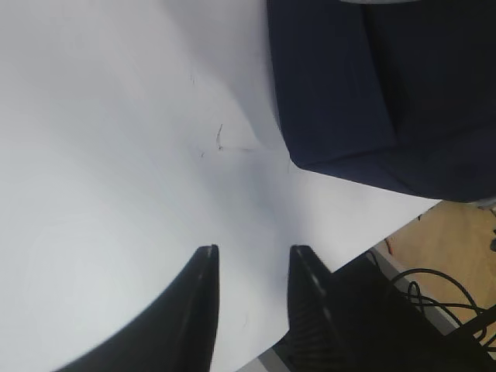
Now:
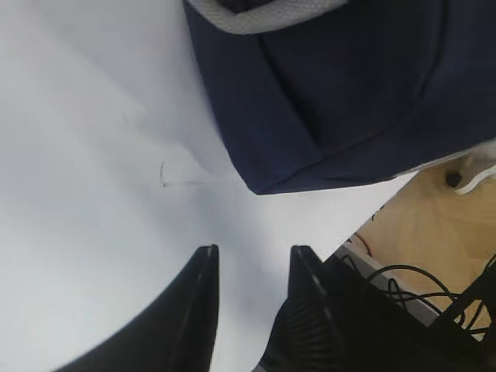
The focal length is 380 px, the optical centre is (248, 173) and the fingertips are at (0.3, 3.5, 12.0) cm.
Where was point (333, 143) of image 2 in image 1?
[413, 133]
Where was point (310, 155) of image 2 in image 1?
[382, 139]
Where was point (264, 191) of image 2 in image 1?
[308, 166]
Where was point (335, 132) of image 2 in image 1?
[417, 121]
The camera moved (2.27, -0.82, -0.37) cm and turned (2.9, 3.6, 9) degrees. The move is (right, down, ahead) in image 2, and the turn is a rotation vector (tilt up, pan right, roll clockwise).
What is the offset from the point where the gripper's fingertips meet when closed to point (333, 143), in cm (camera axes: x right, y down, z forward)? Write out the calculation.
Same point in image 1: (413, 133)
Lens distortion: small
Corrected for the turn = (413, 133) rotated by (-2.9, -3.6, -9) degrees = (378, 130)
Shift in x = 378 - 333 = 45 px
Pixels from centre = 378 - 248 = 130 px
Depth = (focal length × move right - pixels from centre × move ahead) / shift = (380 × 2.27 - 130 × (-0.37)) / 45 = (862.6 - (-48.1)) / 45 = 910.7 / 45 = 20.2 cm
Right of the camera = (x - centre x) × depth / focal length = (333 - 248) × 20.2 / 380 = 4.5 cm
Down from the camera = (y - centre y) × depth / focal length = (143 - 173) × 20.2 / 380 = -1.6 cm
From the fingertips = (right, down, depth) - fingertips = (4.5, -1.6, 20.2) - (0.3, 3.5, 12.0) = (4.2, -5.1, 8.2) cm
Would the fingertips close on that exact spot? no
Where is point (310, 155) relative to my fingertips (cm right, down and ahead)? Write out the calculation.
Same point in image 1: (382, 139)
Lens distortion: small
Corrected for the turn = (382, 139) rotated by (-2.9, -3.6, -9) degrees = (350, 141)
Shift in x = 350 - 310 = 40 px
Pixels from centre = 350 - 248 = 102 px
Depth = (focal length × move right - pixels from centre × move ahead) / shift = (380 × 2.27 - 102 × (-0.37)) / 40 = (862.6 - (-37.74)) / 40 = 900.34 / 40 = 22.5 cm
Right of the camera = (x - centre x) × depth / focal length = (310 - 248) × 22.5 / 380 = 3.7 cm
Down from the camera = (y - centre y) × depth / focal length = (155 - 173) × 22.5 / 380 = -1.1 cm
From the fingertips = (right, down, depth) - fingertips = (3.7, -1.1, 22.5) - (0.3, 3.5, 12.0) = (3.4, -4.6, 10.5) cm
Would the fingertips close on that exact spot? no
